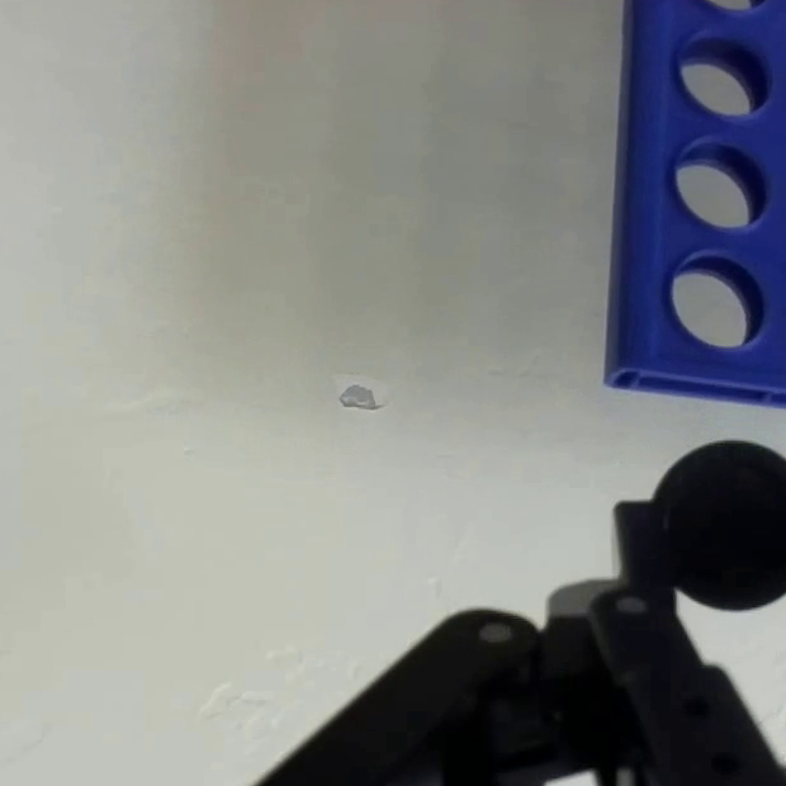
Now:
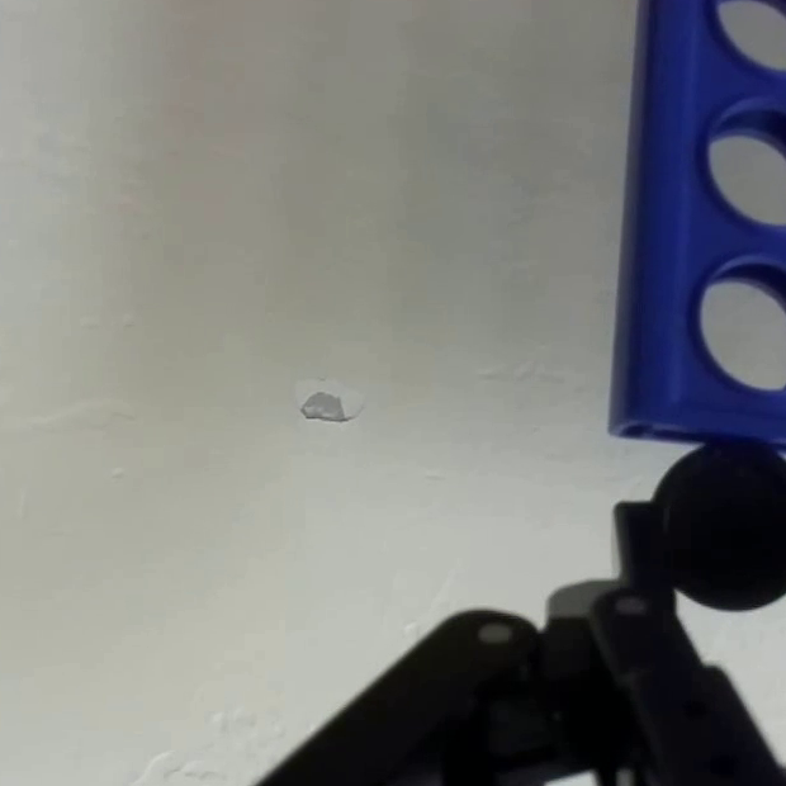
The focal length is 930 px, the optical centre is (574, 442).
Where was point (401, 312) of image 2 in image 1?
[422, 318]
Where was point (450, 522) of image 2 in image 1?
[465, 494]
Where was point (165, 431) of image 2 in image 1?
[227, 415]
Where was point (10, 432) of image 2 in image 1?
[99, 415]
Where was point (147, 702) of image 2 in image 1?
[212, 641]
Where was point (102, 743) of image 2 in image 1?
[173, 675]
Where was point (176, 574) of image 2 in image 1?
[236, 534]
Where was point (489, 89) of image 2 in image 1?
[495, 136]
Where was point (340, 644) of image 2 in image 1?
[373, 595]
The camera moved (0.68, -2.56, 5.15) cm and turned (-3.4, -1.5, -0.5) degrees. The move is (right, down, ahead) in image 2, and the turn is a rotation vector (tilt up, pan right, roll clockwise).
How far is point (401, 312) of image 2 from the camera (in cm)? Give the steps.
Match in image 1: (422, 318)
Lens distortion: small
Without the rotation = (422, 318) rotated by (3.4, 1.5, 0.5) degrees = (447, 261)
Disparity in y = 261 - 312 = -51 px
Pixels from centre = 261 - 442 = -181 px
Depth = (focal length * move down - pixels from centre * move ahead) / disparity = (930 * (-2.56) - (-181) * 5.15) / (-51) = (-2380.8 - (-932.15)) / (-51) = -1448.65 / (-51) = 28.4 cm
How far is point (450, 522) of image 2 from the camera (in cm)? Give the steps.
Match in image 1: (465, 494)
Lens distortion: small
Without the rotation = (465, 494) rotated by (3.4, 1.5, 0.5) degrees = (490, 438)
Disparity in y = 438 - 522 = -84 px
Pixels from centre = 438 - 442 = -4 px
Depth = (focal length * move down - pixels from centre * move ahead) / disparity = (930 * (-2.56) - (-4) * 5.15) / (-84) = (-2380.8 - (-20.6)) / (-84) = -2360.2 / (-84) = 28.1 cm
